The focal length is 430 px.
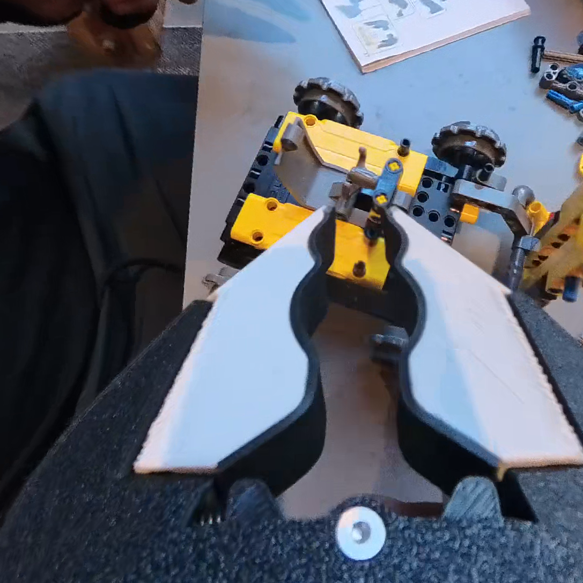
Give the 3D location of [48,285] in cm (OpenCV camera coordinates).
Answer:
(-13.5, -0.6, 28.0)

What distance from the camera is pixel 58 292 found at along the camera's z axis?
0.931ft

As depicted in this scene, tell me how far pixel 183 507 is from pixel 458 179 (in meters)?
0.181

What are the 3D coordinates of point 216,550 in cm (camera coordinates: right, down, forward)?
(-0.8, 2.9, 5.5)

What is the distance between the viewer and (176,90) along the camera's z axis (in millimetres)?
395

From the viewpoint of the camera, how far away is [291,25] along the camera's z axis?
0.890ft

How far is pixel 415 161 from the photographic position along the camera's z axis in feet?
0.646

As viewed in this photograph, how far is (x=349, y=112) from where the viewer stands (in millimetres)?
220

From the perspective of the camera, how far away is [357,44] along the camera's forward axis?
0.852ft

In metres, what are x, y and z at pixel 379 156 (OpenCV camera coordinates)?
(0.044, -0.066, 0.198)

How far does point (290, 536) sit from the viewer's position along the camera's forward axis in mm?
55

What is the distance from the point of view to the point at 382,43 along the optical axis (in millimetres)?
258

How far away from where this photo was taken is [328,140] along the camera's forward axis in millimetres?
205
